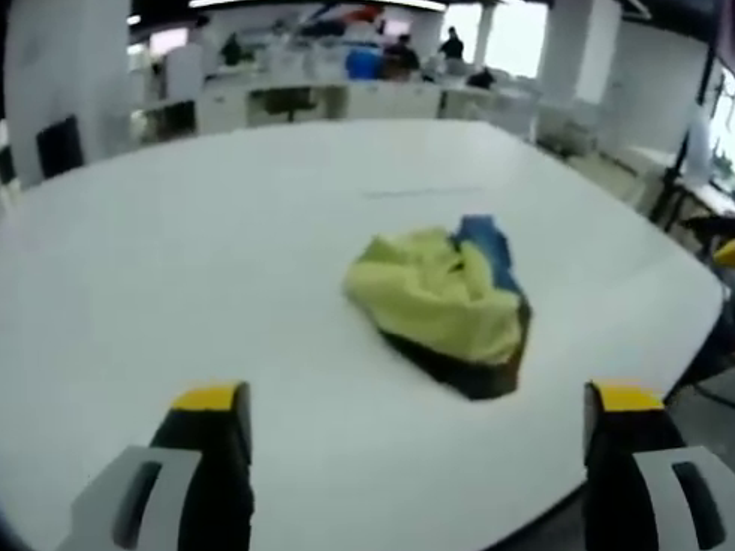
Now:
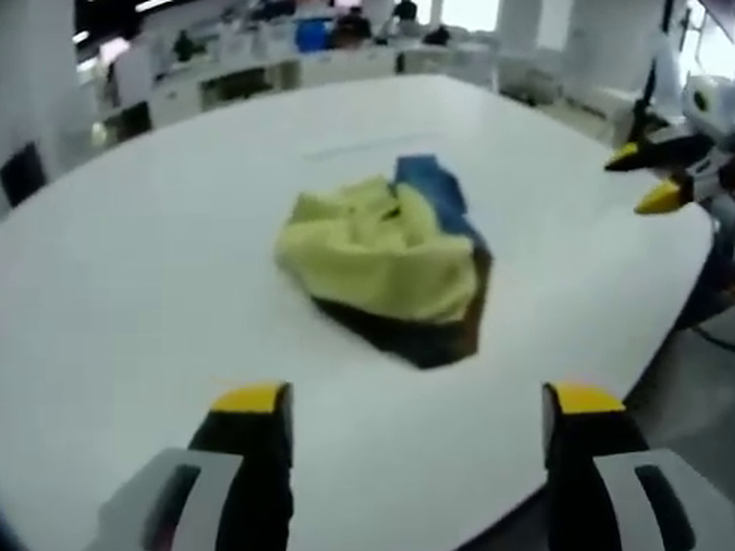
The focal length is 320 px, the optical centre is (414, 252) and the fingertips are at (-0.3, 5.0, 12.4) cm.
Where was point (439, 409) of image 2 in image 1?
[482, 433]
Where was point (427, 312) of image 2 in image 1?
[480, 355]
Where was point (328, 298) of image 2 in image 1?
[397, 334]
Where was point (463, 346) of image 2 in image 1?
[506, 384]
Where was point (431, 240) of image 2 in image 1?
[489, 295]
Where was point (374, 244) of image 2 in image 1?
[442, 293]
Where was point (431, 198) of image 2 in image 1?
[489, 256]
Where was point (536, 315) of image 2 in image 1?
[565, 363]
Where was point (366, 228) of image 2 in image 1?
[435, 278]
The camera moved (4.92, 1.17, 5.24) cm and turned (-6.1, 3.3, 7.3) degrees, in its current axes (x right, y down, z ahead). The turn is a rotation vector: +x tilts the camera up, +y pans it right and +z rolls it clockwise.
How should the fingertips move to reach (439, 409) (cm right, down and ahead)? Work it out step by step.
Same point in image 1: (482, 433)
Lens distortion: too large to triangulate
Depth ≈ 22.8 cm
Right of the camera ≈ 2.0 cm
Down from the camera ≈ 12.3 cm
Offset = (right, down, depth) − fingertips = (2.0, 12.3, 22.8) − (-0.3, 5.0, 12.4) = (2.3, 7.3, 10.4) cm
Between the fingers? no
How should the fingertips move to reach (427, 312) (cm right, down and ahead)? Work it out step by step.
Same point in image 1: (480, 355)
Lens distortion: too large to triangulate
Depth ≈ 27.3 cm
Right of the camera = (x − centre x) × depth / focal length = (427 − 414) × 27.3 / 320 = 1.1 cm
Down from the camera = (y − centre y) × depth / focal length = (312 − 252) × 27.3 / 320 = 5.1 cm
Offset = (right, down, depth) − fingertips = (1.1, 5.1, 27.3) − (-0.3, 5.0, 12.4) = (1.4, 0.1, 14.9) cm
Between the fingers? no
